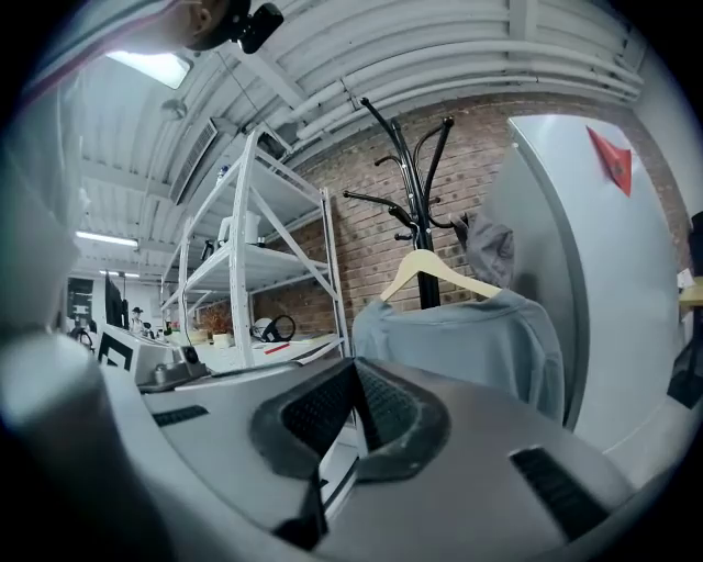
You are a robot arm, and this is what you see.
1. What's the camera depth reading for the spot at pixel (209, 359)? In cm, please.
about 56.6cm
2. How much distance separates the camera from the spot at pixel (461, 139)? In cm, please.
about 75.1cm
3. The spot at pixel (232, 232) and the spot at pixel (345, 283): which one is nearer to the camera?
the spot at pixel (232, 232)
4. how far apart the spot at pixel (461, 139) and the spot at pixel (332, 350)
In cm, please.
about 161.7cm
5. How far is the spot at pixel (345, 283) away from the spot at pixel (302, 141)? In cm, please.
about 119.5cm
6. What's the camera's distance to the spot at pixel (332, 350)? In cm, please.
about 104.3cm
